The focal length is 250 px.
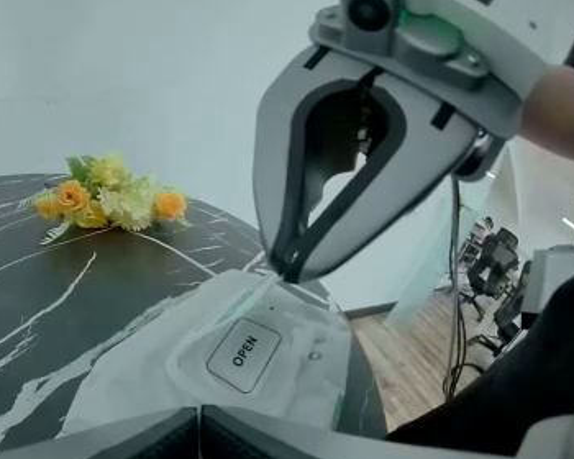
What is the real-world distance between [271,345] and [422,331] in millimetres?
2661

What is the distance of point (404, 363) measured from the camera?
169.9 cm

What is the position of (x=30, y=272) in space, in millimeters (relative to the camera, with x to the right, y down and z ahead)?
(-233, 27, 147)

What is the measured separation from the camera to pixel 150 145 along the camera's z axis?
549 millimetres

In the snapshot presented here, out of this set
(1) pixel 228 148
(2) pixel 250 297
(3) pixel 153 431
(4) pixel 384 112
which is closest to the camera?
(3) pixel 153 431

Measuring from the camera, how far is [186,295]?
8.54 inches

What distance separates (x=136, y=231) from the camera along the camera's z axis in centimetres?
29.7

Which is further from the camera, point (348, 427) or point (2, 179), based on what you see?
point (2, 179)

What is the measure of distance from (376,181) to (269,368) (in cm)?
9.9

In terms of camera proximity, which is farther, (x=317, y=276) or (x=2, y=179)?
(x=2, y=179)

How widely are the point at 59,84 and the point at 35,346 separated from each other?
0.579 meters

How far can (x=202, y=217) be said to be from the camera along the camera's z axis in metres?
0.434

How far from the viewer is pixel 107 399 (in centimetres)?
6.4

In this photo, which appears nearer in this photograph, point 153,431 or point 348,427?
point 153,431

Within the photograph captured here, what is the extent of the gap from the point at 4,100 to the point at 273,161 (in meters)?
0.644

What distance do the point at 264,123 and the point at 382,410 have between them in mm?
231

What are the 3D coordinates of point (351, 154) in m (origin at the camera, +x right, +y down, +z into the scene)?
(0.042, -0.047, 0.167)

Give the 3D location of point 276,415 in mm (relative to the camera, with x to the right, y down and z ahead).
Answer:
(1, 80, 90)

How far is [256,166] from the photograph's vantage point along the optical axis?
0.118 m

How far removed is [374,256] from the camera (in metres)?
1.505

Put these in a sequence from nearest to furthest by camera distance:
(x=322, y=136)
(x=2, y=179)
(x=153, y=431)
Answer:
1. (x=153, y=431)
2. (x=322, y=136)
3. (x=2, y=179)

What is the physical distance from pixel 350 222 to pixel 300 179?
0.028m

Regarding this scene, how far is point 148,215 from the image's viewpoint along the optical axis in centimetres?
29.9
